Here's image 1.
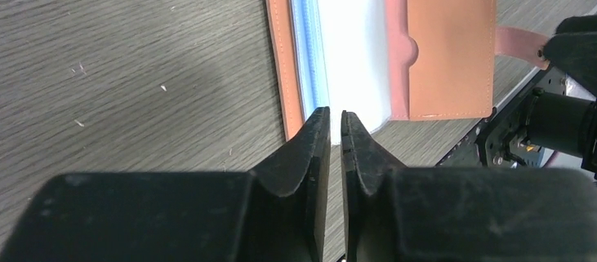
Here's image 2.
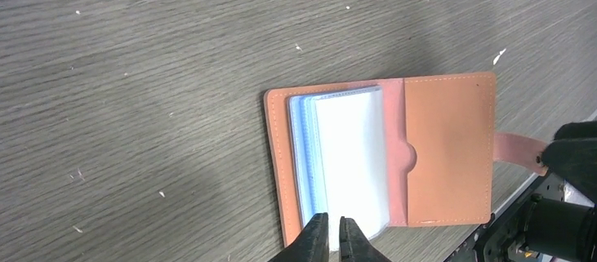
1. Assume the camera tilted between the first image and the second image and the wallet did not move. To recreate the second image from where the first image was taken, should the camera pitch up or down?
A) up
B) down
A)
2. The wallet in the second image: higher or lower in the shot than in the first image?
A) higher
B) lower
B)
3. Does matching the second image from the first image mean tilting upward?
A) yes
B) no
A)
